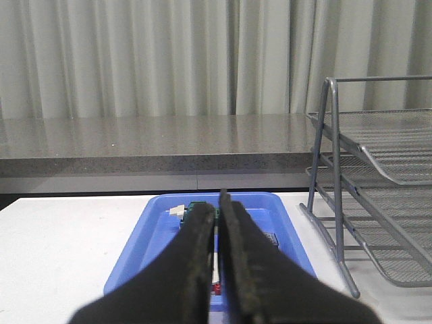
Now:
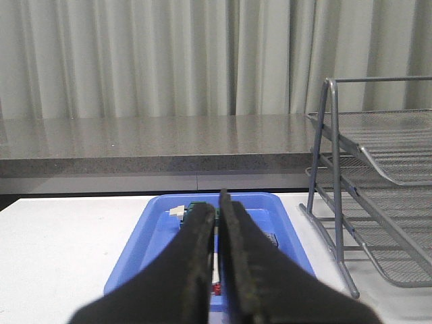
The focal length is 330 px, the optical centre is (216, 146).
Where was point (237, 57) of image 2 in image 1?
[238, 57]
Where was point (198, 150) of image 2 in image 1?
[198, 150]
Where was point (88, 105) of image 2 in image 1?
[88, 105]
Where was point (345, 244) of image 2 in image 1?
[345, 244]
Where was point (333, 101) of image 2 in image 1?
[333, 101]
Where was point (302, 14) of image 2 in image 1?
[302, 14]
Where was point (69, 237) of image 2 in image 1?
[69, 237]
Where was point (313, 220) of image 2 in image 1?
[313, 219]
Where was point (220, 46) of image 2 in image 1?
[220, 46]
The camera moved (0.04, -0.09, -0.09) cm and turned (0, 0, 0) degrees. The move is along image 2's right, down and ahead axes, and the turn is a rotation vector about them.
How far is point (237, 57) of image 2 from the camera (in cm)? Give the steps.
Same point in image 1: (238, 57)
Lens distortion: small
Corrected for the turn = (238, 57) rotated by (0, 0, 0) degrees = (238, 57)
Shift in x = 238 − 237 = 1 px, too small to triangulate
Estimated depth ≈ 123.2 cm
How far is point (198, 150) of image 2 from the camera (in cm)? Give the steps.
Same point in image 1: (198, 150)
Lens distortion: small
Corrected for the turn = (198, 150) rotated by (0, 0, 0) degrees = (198, 150)
Shift in x = 198 − 198 = 0 px, too small to triangulate
Estimated depth ≈ 77.2 cm
